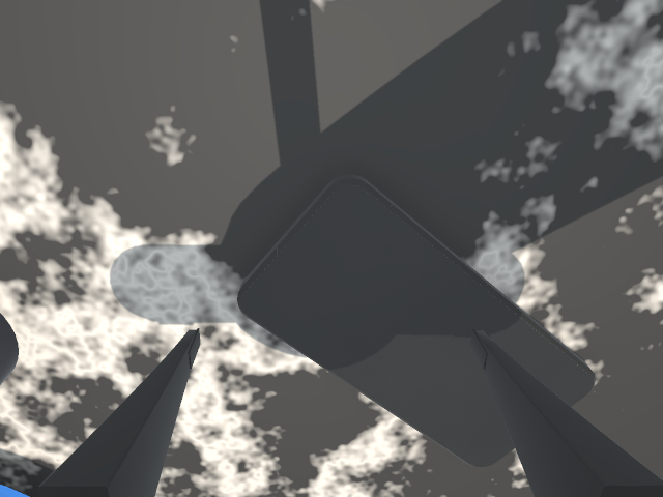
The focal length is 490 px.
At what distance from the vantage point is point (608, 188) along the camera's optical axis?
0.19 meters

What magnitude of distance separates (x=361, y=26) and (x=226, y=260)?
0.10 m

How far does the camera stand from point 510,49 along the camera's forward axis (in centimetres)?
16.4

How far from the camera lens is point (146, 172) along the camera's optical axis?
0.18 metres

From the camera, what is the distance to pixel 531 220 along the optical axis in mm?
191

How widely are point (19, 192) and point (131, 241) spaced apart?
0.142ft

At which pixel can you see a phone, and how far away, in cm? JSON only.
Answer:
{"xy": [401, 319], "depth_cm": 19.8}

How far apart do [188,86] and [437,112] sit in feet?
0.28

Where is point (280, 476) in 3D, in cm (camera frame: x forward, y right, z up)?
(24.4, -2.6, -11.5)

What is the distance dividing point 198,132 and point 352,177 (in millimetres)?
57

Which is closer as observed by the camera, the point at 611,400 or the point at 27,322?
the point at 27,322

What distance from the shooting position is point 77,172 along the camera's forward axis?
17.5 cm

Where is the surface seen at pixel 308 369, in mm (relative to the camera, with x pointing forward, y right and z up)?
(217, -10, -54)

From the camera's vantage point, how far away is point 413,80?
167 mm

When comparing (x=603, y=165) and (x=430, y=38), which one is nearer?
(x=430, y=38)

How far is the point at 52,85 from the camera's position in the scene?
0.16m

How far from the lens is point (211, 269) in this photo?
19.4cm
